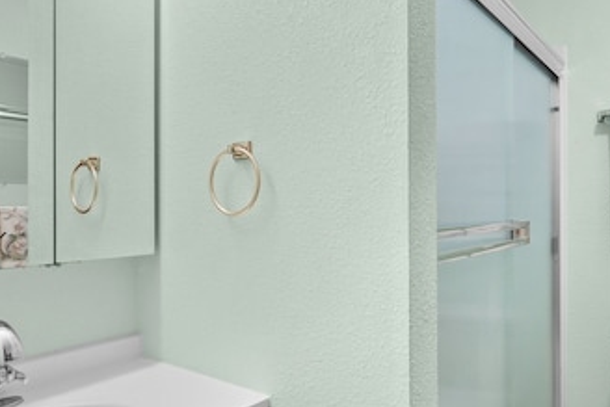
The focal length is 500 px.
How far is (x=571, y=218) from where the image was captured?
7.21ft

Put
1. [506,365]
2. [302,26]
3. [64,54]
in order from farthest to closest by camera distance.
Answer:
[506,365] → [64,54] → [302,26]

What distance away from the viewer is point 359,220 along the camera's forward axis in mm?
885

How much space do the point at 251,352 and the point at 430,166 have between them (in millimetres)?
534

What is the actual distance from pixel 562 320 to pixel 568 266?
25 centimetres

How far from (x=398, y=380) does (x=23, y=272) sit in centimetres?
88

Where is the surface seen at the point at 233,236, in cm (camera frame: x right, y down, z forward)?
(-15, 7, 109)

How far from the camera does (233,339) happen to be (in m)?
1.09

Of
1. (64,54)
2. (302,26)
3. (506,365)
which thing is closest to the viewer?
(302,26)

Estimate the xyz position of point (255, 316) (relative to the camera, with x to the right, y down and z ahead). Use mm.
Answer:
(-101, 238, 1046)

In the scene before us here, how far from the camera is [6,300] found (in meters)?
1.13

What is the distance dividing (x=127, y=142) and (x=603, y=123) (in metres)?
1.95

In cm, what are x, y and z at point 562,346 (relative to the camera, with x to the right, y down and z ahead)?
(117, 65, 221)

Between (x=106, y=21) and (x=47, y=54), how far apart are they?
0.16 meters

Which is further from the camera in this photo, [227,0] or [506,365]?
[506,365]

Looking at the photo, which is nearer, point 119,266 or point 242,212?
point 242,212

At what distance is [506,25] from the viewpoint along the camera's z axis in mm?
1576

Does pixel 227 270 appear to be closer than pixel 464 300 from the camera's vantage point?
Yes

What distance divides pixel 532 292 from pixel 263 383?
1.31 metres

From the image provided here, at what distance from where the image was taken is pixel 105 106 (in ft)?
3.97

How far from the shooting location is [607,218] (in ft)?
6.93

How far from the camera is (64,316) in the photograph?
1.23m

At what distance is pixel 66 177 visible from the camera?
1.17 metres
